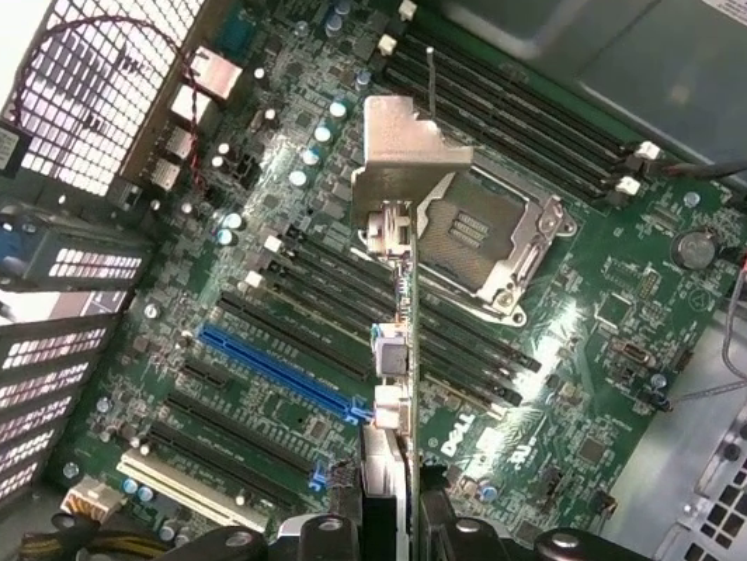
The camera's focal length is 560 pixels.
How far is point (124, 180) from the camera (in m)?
0.27
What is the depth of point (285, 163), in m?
0.29
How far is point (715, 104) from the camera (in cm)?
24.5
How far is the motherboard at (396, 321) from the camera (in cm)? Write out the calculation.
Actual span: about 29.4 cm
Edges: (150, 201), (637, 439)
Apparent span = sqrt((637 - 150)^2 + (439 - 201)^2) = 542 px
Depth = focal length * actual span / apparent span = 560 * 29.4 / 542 = 30.4 cm
